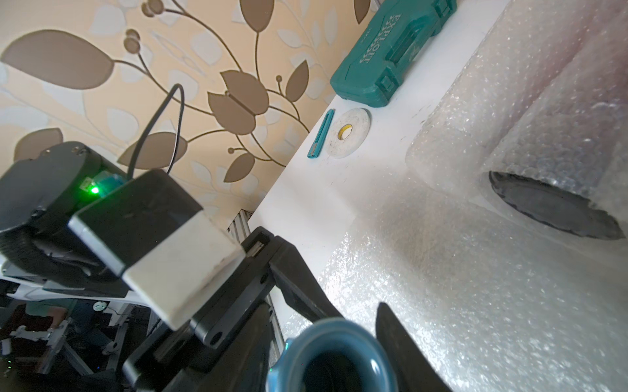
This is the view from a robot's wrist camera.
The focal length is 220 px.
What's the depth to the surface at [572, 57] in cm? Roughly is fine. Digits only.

18

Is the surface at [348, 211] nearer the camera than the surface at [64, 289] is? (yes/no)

No

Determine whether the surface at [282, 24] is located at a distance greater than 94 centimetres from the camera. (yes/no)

No

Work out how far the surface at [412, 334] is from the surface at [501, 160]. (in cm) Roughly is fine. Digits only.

20

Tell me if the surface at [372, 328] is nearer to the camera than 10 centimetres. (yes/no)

No

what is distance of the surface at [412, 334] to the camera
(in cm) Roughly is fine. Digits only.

26

